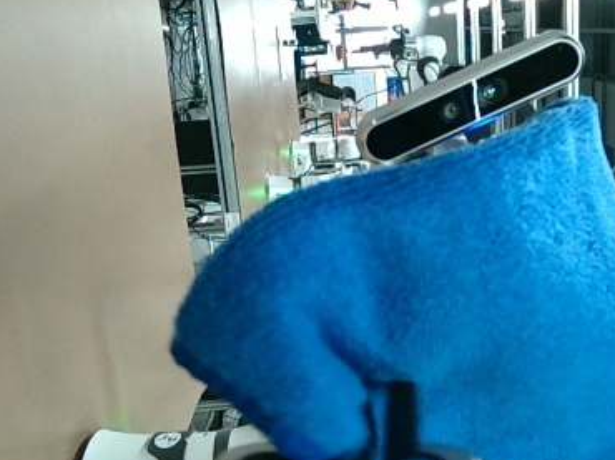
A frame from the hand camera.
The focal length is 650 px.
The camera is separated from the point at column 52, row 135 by 36.9 inches.
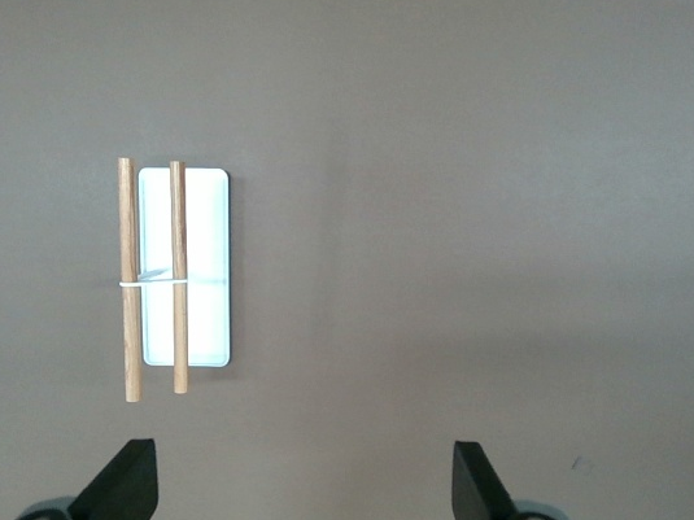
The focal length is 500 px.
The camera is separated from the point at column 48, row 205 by 23.5 inches.
